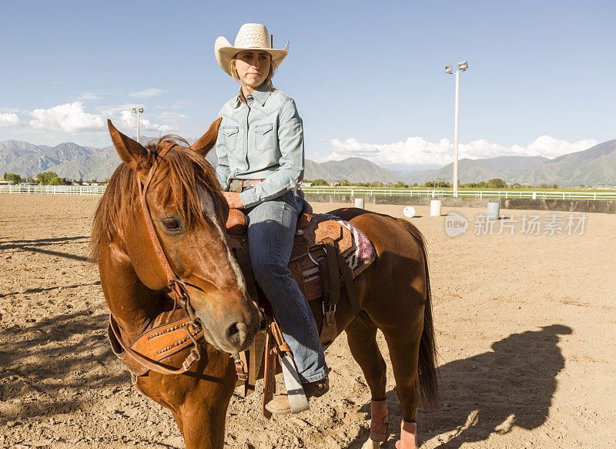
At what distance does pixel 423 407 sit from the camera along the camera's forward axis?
399cm

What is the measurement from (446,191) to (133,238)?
3403cm

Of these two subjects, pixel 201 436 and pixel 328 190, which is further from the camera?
pixel 328 190

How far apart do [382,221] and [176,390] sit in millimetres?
1939

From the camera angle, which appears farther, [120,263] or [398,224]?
[398,224]

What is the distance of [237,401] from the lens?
4035 mm

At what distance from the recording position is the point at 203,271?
1660 millimetres

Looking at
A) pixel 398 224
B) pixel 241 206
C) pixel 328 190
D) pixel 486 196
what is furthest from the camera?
pixel 328 190

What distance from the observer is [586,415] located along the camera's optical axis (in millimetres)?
3822

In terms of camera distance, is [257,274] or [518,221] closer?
[257,274]

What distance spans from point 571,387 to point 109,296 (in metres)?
4.77

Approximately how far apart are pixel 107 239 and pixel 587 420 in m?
4.43

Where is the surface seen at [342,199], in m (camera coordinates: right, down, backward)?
(2.79, -2.01, -32.12)

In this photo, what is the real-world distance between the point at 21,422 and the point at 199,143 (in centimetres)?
326

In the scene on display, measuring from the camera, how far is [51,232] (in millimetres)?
14000

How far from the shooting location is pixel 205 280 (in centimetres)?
166

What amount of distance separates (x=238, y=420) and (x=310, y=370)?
1.83m

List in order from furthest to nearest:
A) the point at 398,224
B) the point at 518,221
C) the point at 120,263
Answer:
1. the point at 518,221
2. the point at 398,224
3. the point at 120,263

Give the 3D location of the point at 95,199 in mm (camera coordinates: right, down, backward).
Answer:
(-18802, -2184, -34969)

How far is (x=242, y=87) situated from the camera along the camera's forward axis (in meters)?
2.54

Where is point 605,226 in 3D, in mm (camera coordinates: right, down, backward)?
(13283, 69, -17609)

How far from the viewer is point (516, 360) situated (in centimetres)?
500

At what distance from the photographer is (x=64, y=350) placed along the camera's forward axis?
483cm
